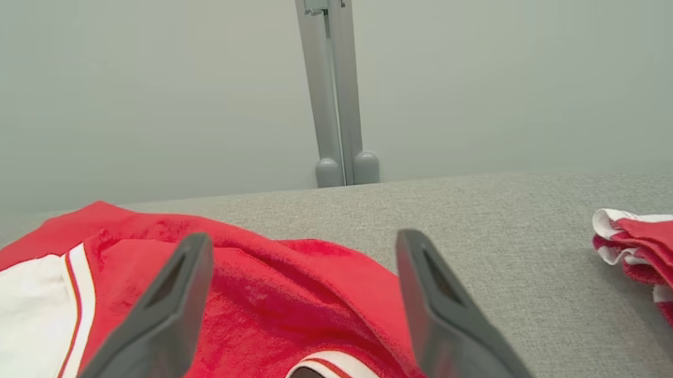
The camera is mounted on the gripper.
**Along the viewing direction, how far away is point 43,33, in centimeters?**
Around 53.1cm

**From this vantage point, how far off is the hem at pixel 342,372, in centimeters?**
Around 22.5cm

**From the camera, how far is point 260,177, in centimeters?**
Around 63.2cm

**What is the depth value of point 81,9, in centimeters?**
Around 51.8cm

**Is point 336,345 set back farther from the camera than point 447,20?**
Nope

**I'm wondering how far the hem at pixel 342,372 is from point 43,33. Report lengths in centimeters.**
Around 55.4cm

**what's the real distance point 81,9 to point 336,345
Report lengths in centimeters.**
Around 50.6cm

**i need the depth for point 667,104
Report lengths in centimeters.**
Around 59.0cm

